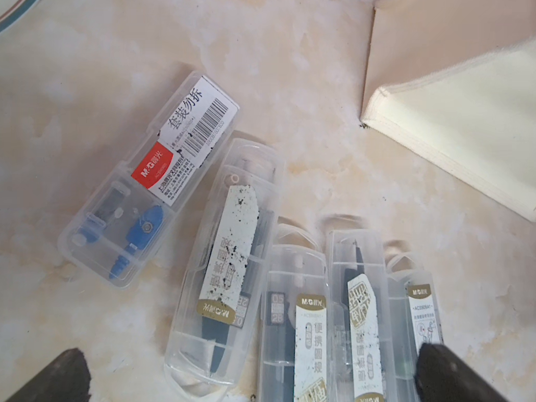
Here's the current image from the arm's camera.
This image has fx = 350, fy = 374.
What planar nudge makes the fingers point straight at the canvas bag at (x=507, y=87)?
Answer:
right by 16.8 cm; up by 3.2 cm
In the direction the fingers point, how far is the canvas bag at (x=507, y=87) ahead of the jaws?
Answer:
about 16.4 cm
